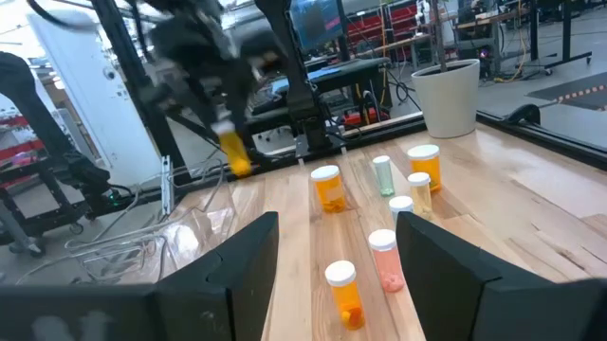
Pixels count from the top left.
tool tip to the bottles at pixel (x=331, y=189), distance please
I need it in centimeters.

44.3

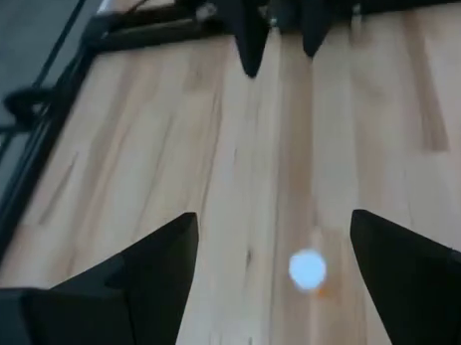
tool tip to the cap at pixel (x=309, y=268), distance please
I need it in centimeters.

13.4

